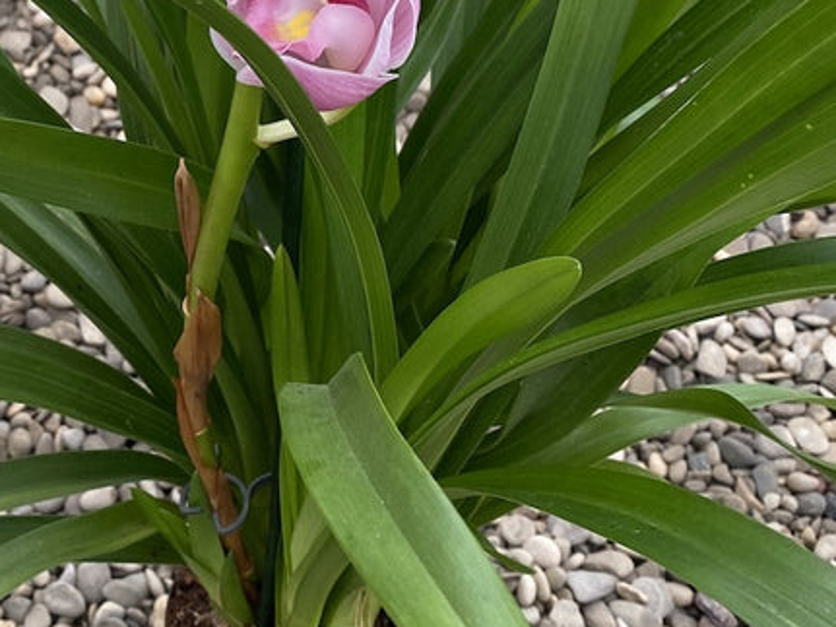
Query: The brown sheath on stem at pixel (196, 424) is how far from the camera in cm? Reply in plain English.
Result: I'd estimate 96.3 cm.
